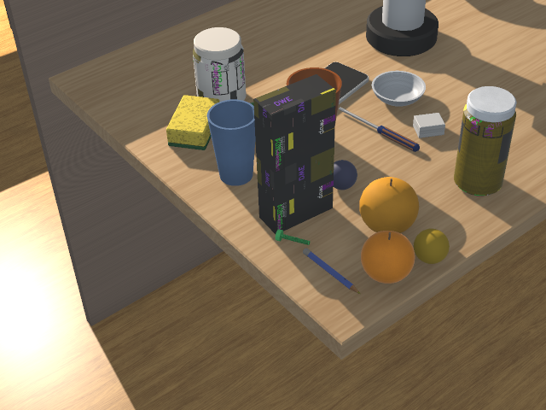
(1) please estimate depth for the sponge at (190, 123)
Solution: approx. 1.25 metres
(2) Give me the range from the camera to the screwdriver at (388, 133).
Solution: approx. 1.25 metres
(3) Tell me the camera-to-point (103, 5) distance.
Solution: approx. 1.47 metres
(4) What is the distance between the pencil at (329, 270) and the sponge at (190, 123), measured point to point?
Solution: approx. 0.32 metres
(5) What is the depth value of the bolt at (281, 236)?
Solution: approx. 1.11 metres
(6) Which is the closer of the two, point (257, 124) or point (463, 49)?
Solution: point (257, 124)
